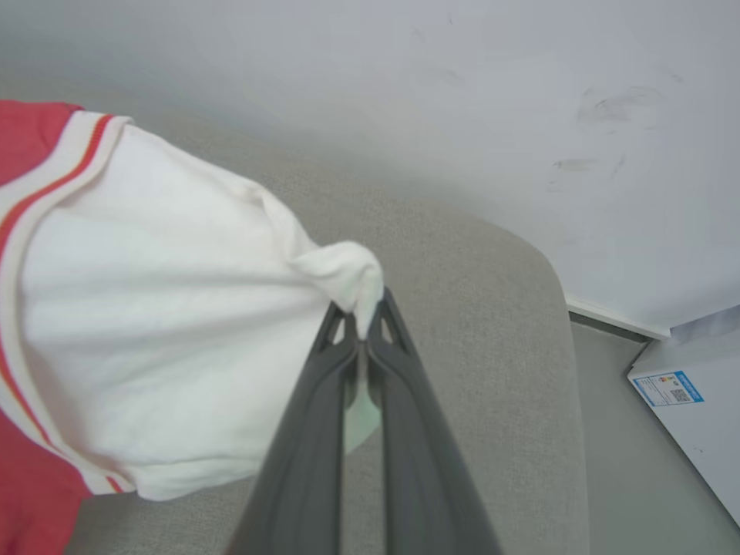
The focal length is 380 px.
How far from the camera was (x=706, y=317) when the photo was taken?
0.79 m

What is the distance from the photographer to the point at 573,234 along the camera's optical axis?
0.62 m

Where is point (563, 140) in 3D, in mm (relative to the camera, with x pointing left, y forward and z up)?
(-243, 477, 173)

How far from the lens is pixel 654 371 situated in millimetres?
806

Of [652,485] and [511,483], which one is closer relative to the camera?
[511,483]

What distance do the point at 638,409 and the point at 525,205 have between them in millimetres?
601

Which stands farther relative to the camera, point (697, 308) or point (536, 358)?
point (697, 308)

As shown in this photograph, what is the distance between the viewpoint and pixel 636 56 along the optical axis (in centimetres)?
38.1

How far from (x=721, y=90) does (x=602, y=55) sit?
14.0cm

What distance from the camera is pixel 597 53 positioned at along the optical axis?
0.38 metres

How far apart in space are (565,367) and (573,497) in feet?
0.39

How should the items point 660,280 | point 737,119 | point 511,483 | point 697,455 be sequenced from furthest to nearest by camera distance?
point 697,455 > point 660,280 > point 737,119 > point 511,483

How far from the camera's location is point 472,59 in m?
0.41

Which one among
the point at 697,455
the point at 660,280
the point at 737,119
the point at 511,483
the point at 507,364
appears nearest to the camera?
the point at 511,483

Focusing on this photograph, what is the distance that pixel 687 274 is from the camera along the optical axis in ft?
2.16

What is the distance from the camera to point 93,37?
440 mm

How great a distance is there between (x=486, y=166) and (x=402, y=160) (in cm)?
11.7

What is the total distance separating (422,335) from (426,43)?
1.020ft

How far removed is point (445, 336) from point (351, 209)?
15.6 cm

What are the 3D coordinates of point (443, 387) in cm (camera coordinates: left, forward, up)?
(-6.2, 32.2, -9.3)

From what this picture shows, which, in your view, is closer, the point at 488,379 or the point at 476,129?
the point at 488,379

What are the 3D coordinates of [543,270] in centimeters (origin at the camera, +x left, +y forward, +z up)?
(-20.4, 44.9, 0.9)

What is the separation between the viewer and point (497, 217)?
612mm
